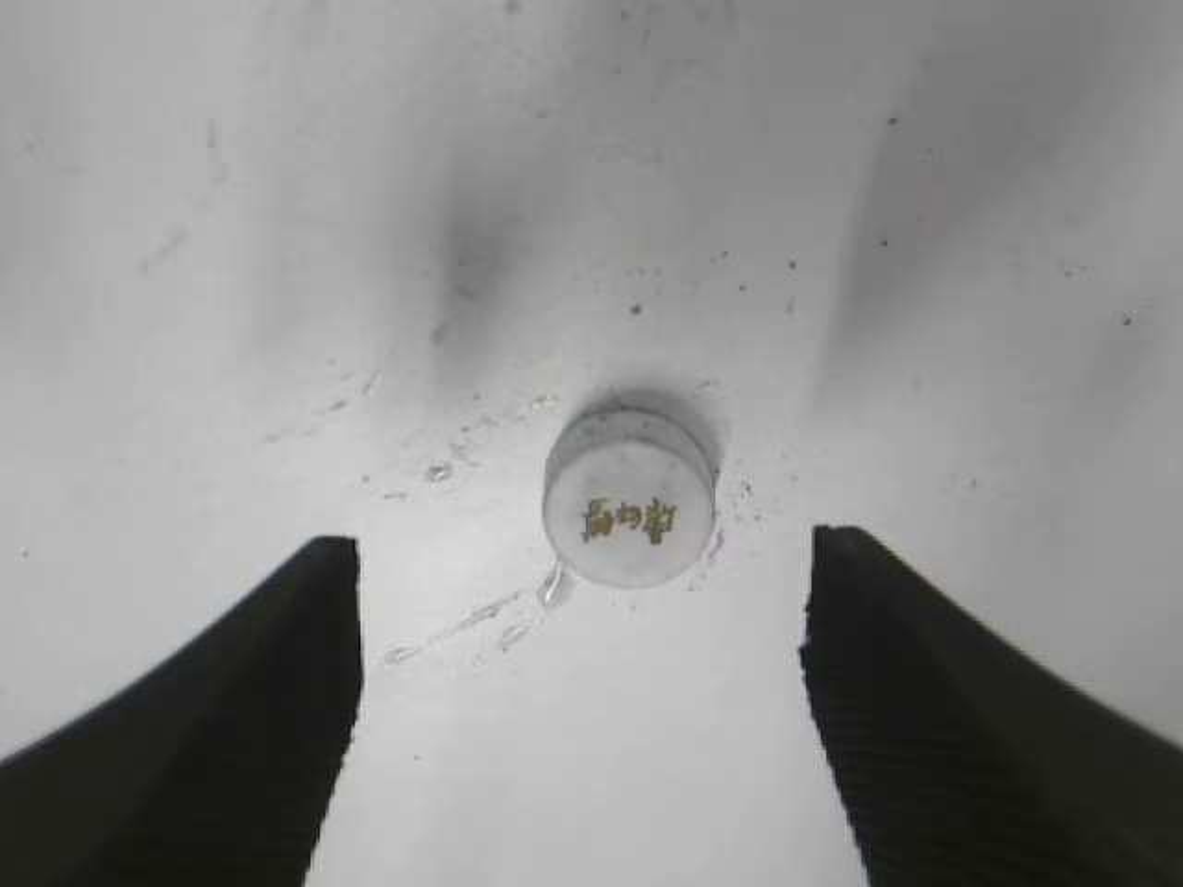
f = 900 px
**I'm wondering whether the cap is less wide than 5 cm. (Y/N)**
Y

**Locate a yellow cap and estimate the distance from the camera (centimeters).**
no yellow cap visible

